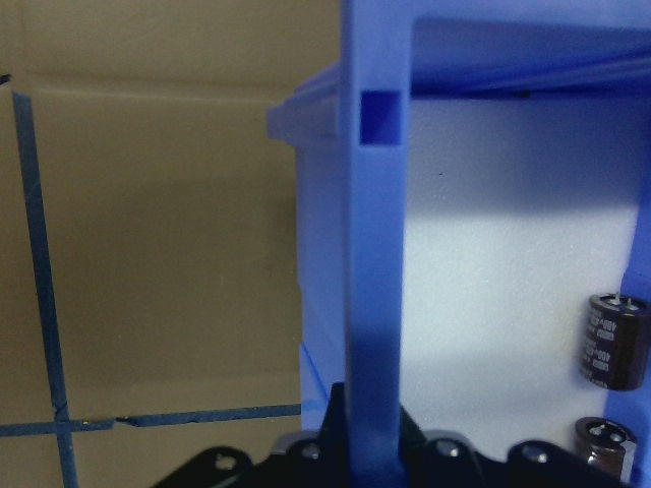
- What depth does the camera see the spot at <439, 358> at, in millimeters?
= 251
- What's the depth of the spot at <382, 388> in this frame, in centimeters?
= 10.9
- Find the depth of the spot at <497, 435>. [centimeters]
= 27.1
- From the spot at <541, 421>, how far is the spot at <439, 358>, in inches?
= 3.3
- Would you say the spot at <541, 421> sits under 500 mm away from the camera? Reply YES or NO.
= YES
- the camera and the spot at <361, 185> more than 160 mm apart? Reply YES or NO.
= NO
